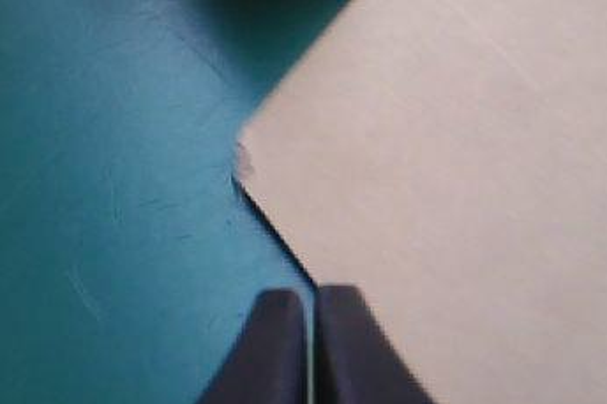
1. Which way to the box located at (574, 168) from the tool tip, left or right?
Right
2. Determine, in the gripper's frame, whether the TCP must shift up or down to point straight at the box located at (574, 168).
Down
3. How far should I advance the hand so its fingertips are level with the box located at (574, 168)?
0.149 m
